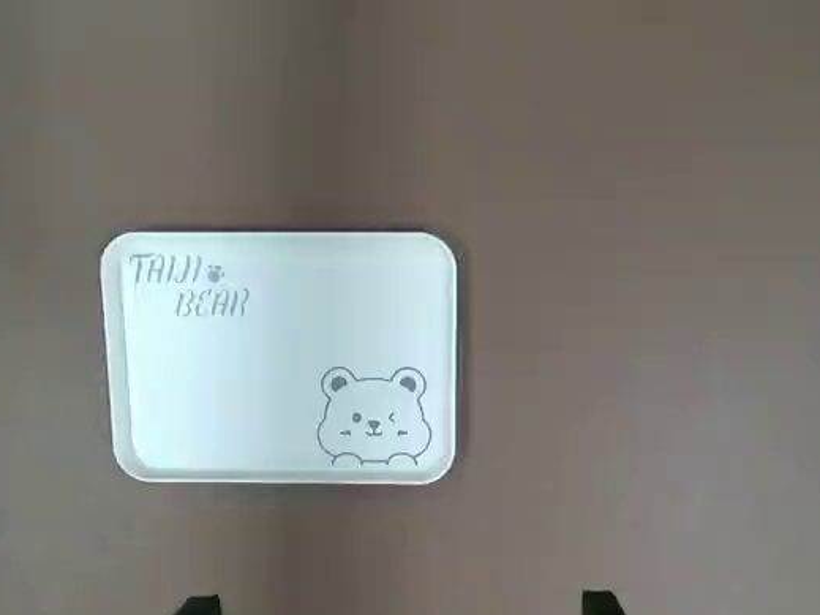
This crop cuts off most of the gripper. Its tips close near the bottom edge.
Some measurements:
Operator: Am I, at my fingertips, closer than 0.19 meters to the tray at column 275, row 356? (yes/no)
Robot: no
